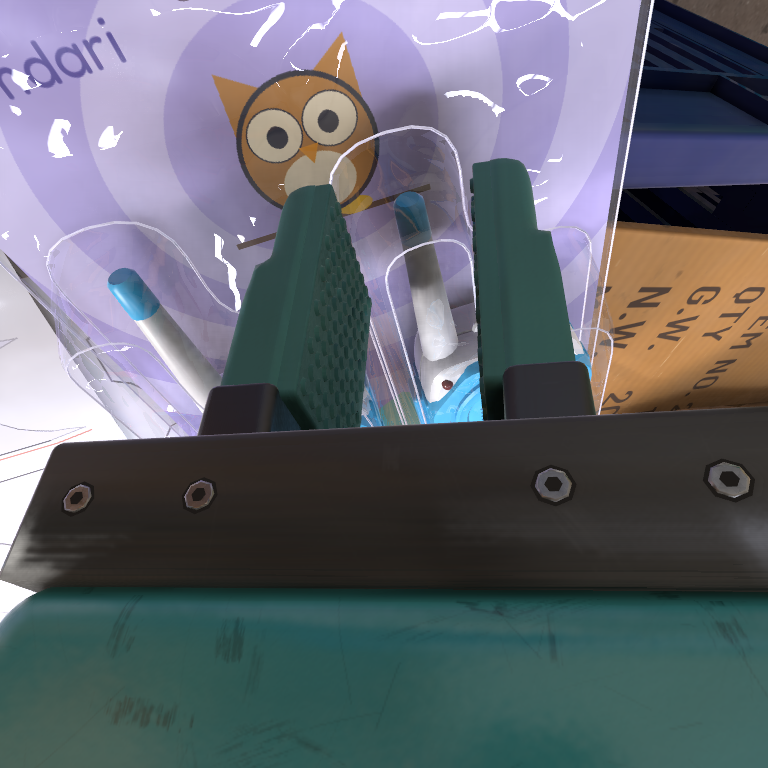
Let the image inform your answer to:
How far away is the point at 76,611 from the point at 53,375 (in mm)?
113

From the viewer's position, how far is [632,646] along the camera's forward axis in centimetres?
5.1

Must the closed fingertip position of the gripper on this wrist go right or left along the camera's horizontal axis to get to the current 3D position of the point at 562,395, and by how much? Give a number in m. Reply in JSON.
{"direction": "right", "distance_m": 0.017}

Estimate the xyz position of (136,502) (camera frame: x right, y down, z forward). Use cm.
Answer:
(-3.2, 1.5, 7.2)

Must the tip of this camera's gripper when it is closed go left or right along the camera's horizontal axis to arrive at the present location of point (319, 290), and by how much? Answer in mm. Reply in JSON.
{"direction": "left", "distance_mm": 19}

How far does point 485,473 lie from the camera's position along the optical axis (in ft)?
0.212

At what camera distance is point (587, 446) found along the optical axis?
64mm

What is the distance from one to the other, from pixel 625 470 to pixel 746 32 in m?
0.939

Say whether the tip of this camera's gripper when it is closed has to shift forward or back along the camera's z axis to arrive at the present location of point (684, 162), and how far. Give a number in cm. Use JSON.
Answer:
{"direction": "forward", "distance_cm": 10.0}

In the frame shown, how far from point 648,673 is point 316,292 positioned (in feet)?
0.244

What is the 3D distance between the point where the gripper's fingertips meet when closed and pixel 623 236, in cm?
12.6

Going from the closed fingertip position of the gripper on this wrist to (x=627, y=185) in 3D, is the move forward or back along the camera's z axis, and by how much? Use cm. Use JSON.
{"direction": "forward", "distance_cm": 9.7}

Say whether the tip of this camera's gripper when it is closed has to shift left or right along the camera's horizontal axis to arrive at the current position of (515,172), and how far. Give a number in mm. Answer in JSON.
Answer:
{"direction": "right", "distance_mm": 17}

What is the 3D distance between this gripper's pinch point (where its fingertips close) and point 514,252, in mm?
40

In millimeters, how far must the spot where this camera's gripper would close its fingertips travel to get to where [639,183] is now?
147

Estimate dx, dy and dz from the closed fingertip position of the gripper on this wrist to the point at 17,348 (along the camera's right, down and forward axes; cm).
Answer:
(-10.4, 2.3, 2.0)

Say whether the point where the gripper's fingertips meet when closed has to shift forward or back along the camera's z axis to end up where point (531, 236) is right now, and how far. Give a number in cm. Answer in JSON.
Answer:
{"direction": "back", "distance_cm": 3.3}

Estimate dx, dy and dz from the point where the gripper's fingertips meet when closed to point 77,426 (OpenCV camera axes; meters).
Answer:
(-0.104, 0.046, 0.049)

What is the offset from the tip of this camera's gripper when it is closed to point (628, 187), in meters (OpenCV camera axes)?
(0.092, -0.048, 0.099)

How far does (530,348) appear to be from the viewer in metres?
0.080
